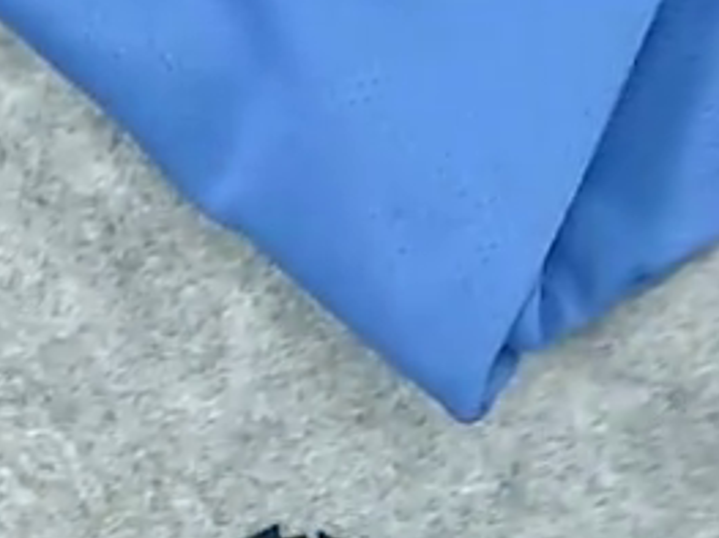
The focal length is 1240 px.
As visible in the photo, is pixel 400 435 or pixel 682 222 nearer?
pixel 682 222

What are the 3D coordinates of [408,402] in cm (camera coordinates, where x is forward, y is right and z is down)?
(19.2, 0.8, 2.1)

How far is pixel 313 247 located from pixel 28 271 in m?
0.051

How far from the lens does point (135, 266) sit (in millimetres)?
187

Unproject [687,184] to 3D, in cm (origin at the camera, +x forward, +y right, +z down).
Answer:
(16.3, 4.3, -1.1)

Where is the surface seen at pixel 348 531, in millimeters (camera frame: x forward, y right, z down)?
(201, -2, 43)

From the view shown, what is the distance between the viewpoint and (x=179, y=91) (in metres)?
0.160

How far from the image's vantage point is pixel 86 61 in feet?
0.531

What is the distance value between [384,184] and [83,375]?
0.065m

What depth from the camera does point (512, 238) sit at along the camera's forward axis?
0.156 m

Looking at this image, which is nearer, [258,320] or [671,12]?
[671,12]

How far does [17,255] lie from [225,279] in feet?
0.101

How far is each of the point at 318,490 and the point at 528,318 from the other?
0.051 meters

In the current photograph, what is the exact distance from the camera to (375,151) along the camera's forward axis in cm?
15.5

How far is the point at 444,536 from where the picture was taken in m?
0.201

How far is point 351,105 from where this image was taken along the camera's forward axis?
155mm

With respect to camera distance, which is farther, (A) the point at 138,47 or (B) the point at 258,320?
(B) the point at 258,320

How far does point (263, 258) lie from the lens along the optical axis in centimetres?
18.6

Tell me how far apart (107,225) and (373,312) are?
0.149 feet

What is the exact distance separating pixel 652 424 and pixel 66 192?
95 millimetres

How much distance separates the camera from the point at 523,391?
0.624 feet
